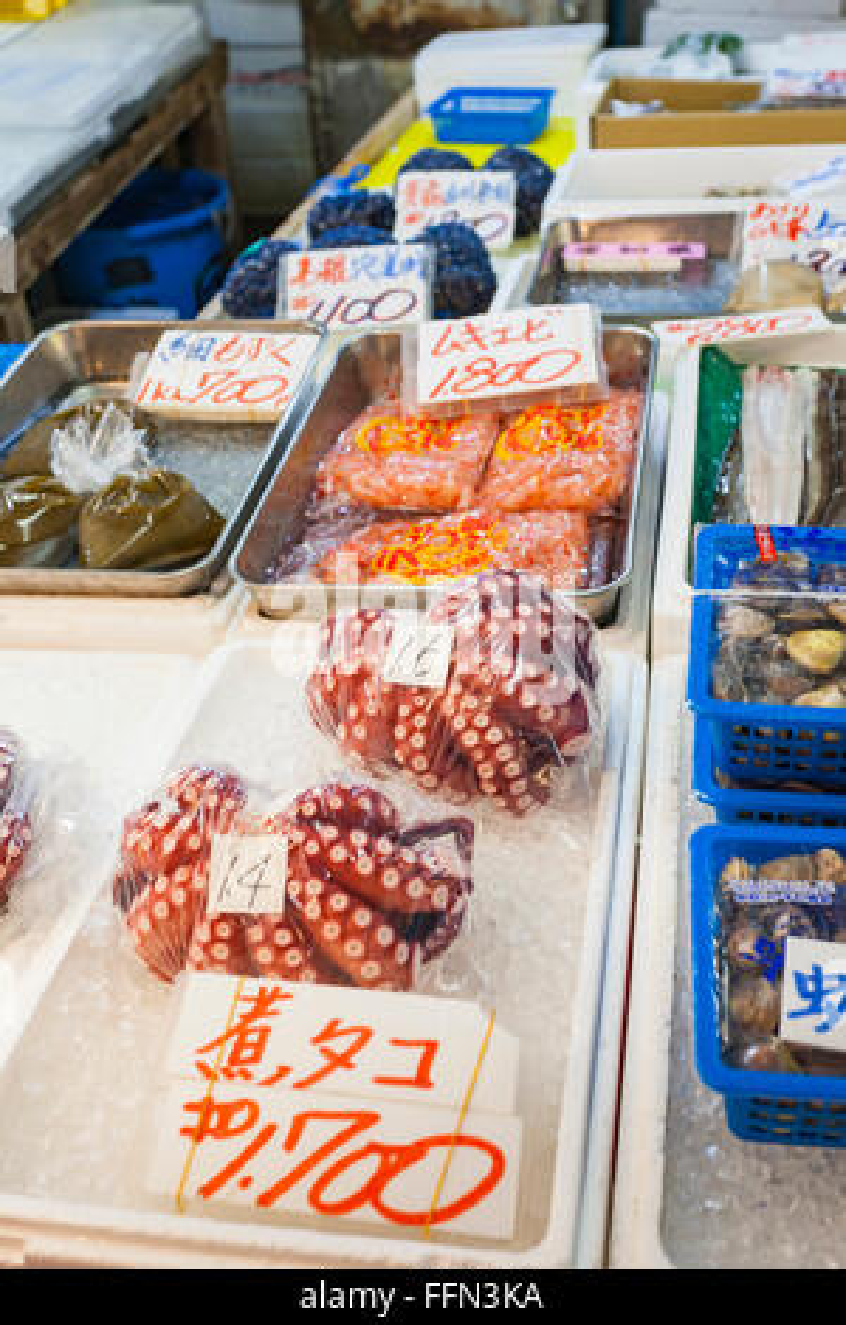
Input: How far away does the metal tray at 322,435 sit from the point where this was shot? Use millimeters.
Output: It's about 1602 millimeters away.
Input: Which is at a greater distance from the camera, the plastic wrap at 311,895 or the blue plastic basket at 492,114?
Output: the blue plastic basket
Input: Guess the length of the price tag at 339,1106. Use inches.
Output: 8.5 inches.
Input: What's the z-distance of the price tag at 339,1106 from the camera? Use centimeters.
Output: The camera is 106.1 centimeters from the price tag at 339,1106.
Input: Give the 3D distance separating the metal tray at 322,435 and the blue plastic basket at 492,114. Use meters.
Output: roughly 1.042 meters
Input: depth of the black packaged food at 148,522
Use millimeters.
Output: It's 1459 millimeters away.
